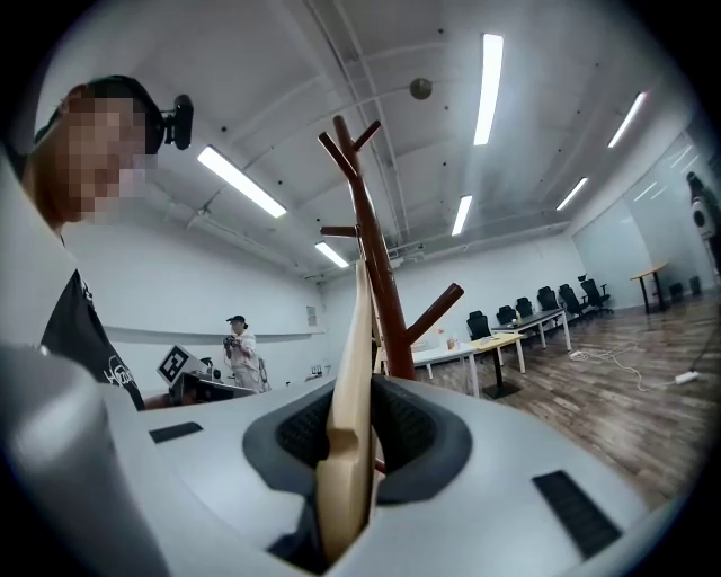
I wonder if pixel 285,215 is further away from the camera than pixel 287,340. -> Nope
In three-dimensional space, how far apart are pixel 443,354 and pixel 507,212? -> About 4.33 m
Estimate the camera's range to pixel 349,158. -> About 0.30 m
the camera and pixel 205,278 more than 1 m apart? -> Yep
